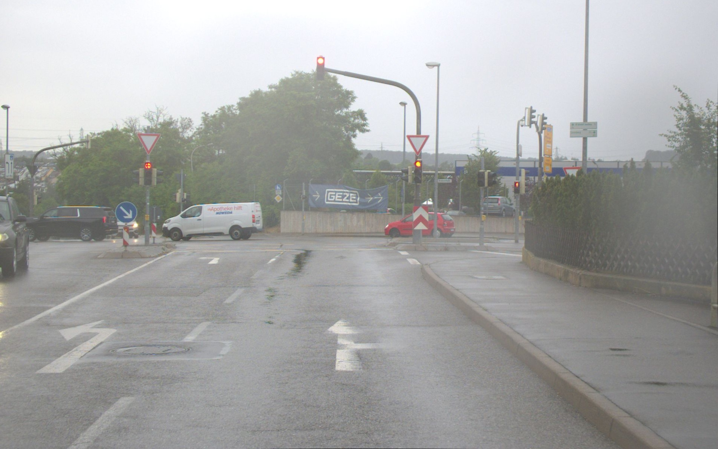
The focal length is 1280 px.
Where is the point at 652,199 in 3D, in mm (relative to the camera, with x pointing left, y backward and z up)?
(-4296, -18588, 288)

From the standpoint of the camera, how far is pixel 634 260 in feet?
62.3

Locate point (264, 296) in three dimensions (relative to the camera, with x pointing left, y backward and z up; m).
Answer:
(1.42, -19.69, -1.18)

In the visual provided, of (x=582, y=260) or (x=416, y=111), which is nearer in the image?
(x=582, y=260)

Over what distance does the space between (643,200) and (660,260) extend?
3.86 feet

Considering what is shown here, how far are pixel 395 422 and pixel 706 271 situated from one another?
9.51m

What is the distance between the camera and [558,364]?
1109cm

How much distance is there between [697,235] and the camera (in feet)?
58.3

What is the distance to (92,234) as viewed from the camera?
35.4 metres

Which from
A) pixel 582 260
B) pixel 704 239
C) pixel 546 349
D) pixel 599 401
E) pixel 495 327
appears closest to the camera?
pixel 599 401

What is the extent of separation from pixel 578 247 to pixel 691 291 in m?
3.74

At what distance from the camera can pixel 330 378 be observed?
11.0 meters

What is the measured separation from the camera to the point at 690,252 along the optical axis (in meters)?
17.8

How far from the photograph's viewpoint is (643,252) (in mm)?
18170

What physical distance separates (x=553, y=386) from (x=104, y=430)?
12.3 ft

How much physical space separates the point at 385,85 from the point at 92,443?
1360 inches

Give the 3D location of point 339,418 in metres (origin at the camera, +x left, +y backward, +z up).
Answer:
(0.12, -8.90, -1.37)

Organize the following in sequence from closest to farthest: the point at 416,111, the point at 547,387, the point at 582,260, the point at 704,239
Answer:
1. the point at 547,387
2. the point at 704,239
3. the point at 582,260
4. the point at 416,111

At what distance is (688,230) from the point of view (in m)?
17.9

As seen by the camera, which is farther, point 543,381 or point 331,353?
point 331,353

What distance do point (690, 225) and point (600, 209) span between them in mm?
2588

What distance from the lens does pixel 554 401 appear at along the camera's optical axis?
9785 millimetres

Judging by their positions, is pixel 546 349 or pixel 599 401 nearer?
pixel 599 401
